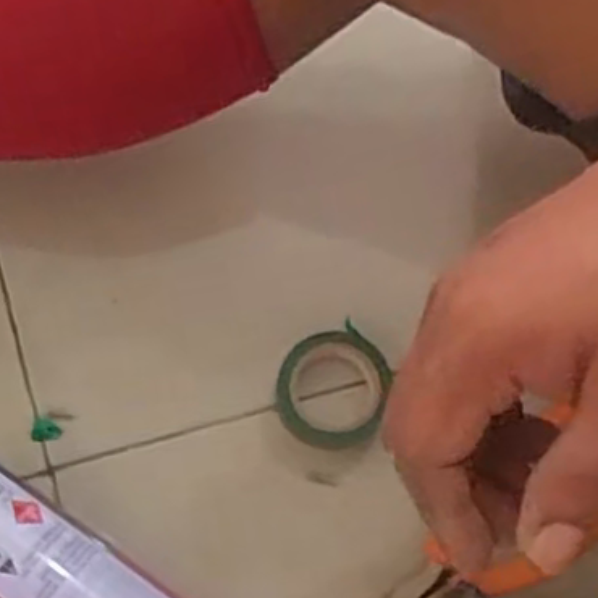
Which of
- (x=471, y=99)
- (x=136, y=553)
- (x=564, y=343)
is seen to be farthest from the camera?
(x=471, y=99)

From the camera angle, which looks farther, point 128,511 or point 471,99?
point 471,99

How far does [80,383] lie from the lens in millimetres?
499

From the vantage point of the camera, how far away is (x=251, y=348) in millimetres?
520

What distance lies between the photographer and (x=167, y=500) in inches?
19.17

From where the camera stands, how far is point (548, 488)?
0.304 m

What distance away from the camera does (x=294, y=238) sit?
0.532 metres

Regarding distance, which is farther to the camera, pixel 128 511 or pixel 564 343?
pixel 128 511

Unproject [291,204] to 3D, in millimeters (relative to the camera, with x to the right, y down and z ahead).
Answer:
(-5, -49, 533)

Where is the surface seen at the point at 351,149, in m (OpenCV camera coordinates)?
(0.026, -0.077, 0.538)

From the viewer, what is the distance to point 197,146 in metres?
0.519

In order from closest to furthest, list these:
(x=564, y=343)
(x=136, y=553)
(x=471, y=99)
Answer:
(x=564, y=343) < (x=136, y=553) < (x=471, y=99)

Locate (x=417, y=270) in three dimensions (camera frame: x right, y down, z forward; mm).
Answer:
(61, -14, 539)

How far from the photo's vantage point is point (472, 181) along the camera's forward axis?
0.545 m

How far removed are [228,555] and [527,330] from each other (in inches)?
9.87

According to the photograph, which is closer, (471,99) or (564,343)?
(564,343)

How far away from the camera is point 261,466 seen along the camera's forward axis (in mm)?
494

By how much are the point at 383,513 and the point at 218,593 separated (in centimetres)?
9.1

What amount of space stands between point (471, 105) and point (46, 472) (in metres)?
0.295

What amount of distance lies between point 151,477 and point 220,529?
4.3 centimetres

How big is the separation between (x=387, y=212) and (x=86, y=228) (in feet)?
0.516

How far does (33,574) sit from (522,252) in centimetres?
24.3

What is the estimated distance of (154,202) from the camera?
517mm
